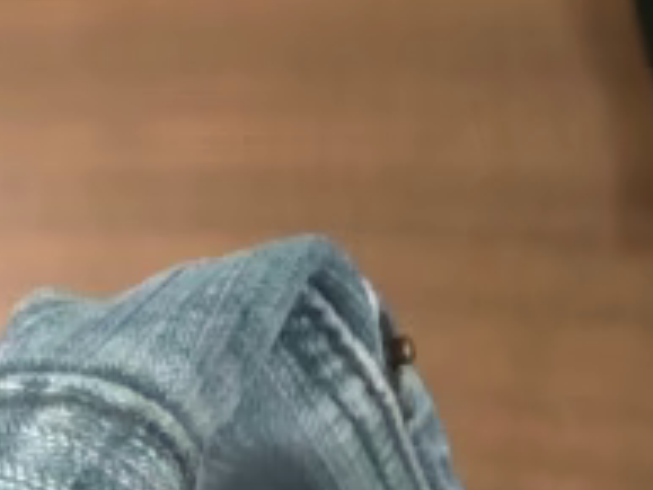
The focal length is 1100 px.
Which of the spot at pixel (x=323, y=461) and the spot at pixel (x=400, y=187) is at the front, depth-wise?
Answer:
The spot at pixel (x=323, y=461)
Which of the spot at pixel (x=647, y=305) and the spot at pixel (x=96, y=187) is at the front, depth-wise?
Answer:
The spot at pixel (x=647, y=305)
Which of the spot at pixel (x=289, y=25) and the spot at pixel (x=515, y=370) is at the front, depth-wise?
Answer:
The spot at pixel (x=515, y=370)
